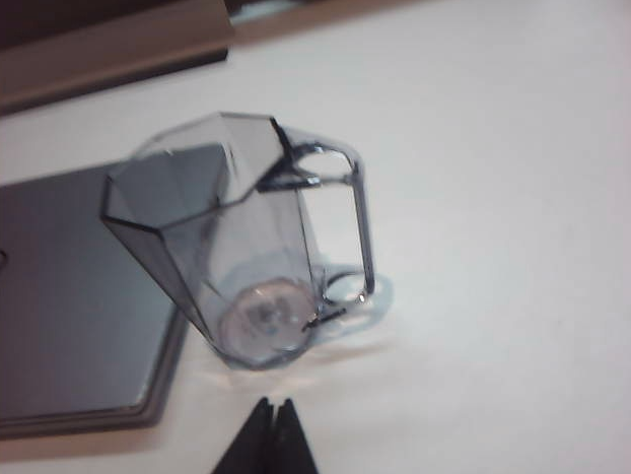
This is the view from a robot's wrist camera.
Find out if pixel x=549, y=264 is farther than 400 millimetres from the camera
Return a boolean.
False

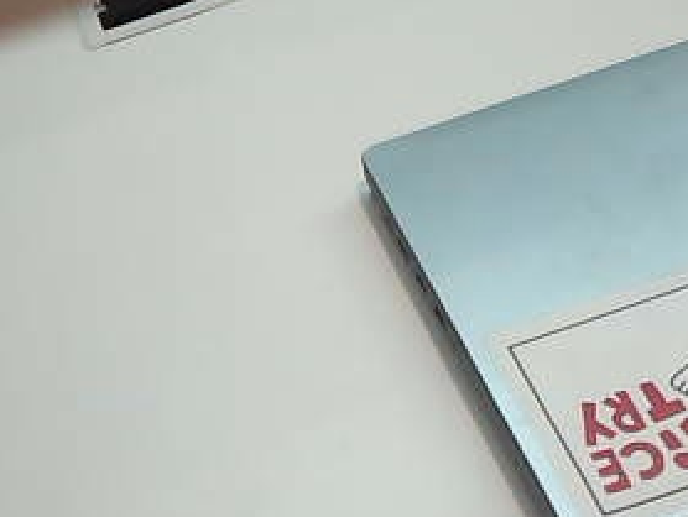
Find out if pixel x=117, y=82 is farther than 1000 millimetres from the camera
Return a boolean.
False

